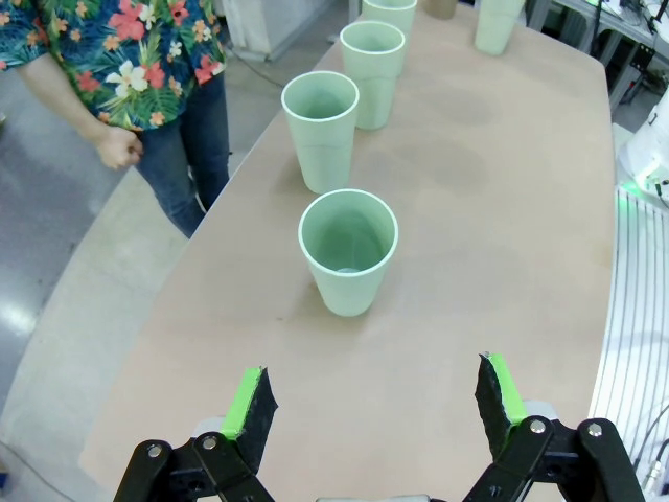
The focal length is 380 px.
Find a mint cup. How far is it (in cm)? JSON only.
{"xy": [349, 232], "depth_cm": 40.7}
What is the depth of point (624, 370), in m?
0.549
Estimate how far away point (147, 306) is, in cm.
141.9
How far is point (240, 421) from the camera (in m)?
0.106
